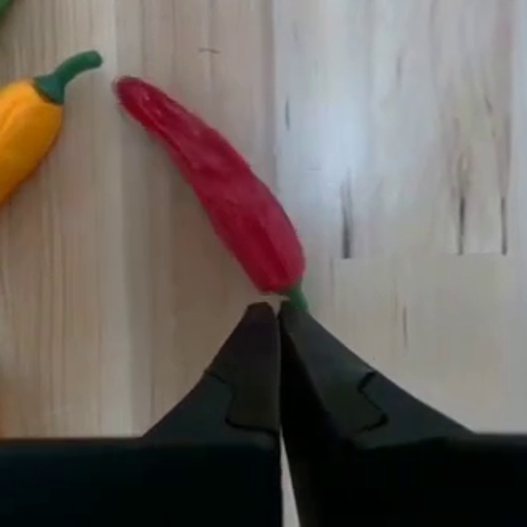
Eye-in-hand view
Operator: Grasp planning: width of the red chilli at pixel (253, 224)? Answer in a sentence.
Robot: The span of the red chilli at pixel (253, 224) from edge to edge is 1.2 centimeters.
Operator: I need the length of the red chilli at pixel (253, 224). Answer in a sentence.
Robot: Taking its longest dimension, the red chilli at pixel (253, 224) measures about 5.4 centimeters.
